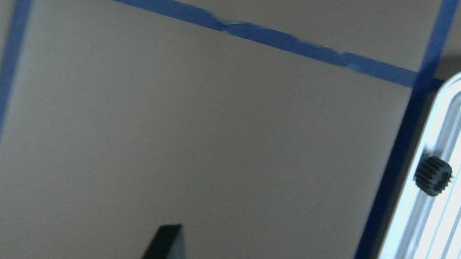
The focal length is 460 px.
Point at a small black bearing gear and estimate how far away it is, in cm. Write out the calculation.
Pixel: (432, 175)
Edge pixels: (417, 168), (449, 184)
Apparent span = sqrt((449 - 417)^2 + (184 - 168)^2) = 36 px
Physical span ≈ 2.1 cm
Distance = focal length * physical span / apparent span = 460 * 2.1 / 36 = 26.8 cm
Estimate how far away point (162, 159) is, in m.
0.285
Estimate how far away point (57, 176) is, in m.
0.286
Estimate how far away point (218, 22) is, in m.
0.273
